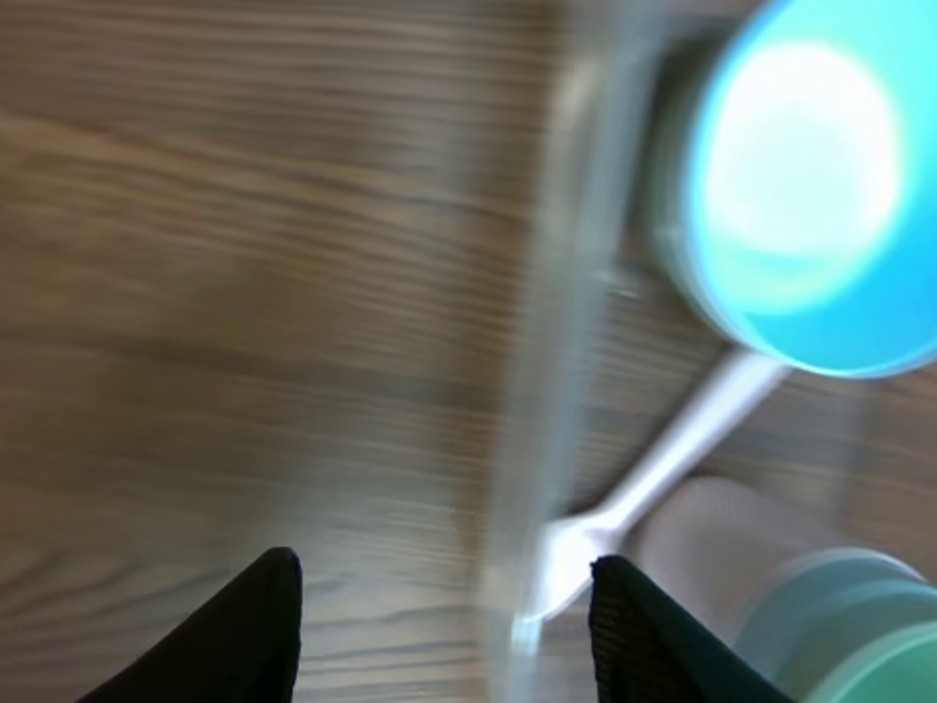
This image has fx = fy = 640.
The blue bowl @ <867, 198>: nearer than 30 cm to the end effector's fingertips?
yes

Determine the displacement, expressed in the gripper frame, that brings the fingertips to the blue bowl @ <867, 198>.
right 15.3 cm, up 2.2 cm and forward 16.2 cm

